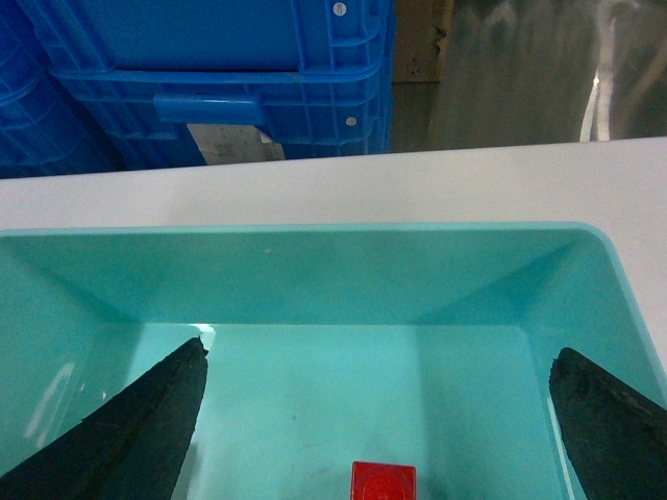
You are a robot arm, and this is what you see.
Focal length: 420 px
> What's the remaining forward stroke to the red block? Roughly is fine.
~3 centimetres
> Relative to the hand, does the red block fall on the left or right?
right
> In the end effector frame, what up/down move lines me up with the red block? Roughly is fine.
10 centimetres down
